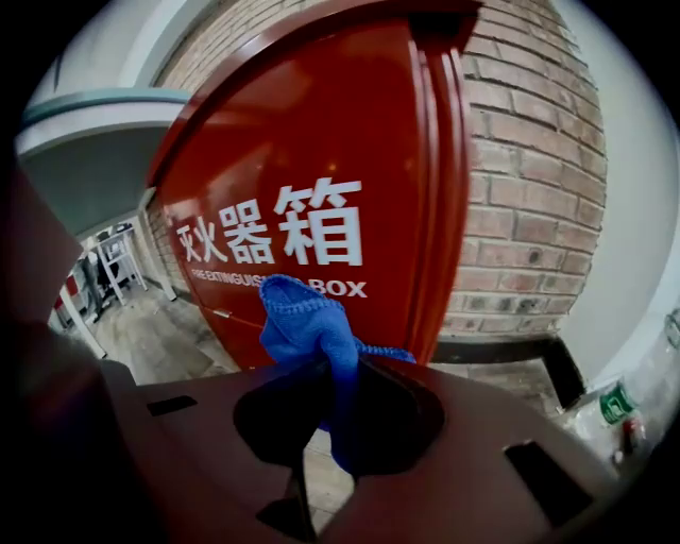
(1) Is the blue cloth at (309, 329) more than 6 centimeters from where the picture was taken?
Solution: Yes
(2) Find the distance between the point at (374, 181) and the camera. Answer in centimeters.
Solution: 6.1 centimeters
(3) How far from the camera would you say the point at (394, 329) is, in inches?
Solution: 3.8 inches
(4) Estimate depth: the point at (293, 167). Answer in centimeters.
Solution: 6.7 centimeters
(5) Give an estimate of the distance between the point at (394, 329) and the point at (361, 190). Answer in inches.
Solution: 3.3 inches
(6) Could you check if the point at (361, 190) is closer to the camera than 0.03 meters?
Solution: No
